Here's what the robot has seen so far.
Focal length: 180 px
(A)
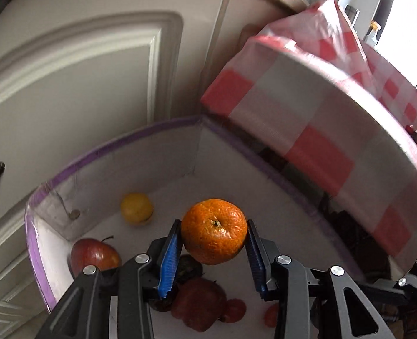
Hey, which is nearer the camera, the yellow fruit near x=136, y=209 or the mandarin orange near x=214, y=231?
mandarin orange

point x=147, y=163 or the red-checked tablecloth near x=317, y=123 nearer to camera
red-checked tablecloth near x=317, y=123

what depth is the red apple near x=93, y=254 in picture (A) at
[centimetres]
15.1

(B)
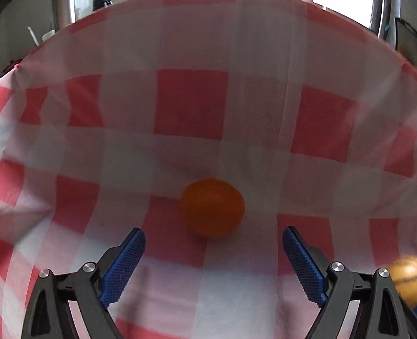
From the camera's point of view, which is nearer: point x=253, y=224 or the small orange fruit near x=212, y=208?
small orange fruit near x=212, y=208

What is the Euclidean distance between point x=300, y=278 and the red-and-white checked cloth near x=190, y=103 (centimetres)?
14.1

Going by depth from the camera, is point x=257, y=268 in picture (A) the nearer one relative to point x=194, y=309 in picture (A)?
yes

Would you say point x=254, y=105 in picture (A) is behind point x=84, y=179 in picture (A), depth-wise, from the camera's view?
no

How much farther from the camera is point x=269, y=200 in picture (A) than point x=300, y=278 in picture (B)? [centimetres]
14.1

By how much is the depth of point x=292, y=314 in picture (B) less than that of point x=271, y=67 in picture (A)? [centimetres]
5.3

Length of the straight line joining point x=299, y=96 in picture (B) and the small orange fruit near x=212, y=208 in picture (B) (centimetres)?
10.5

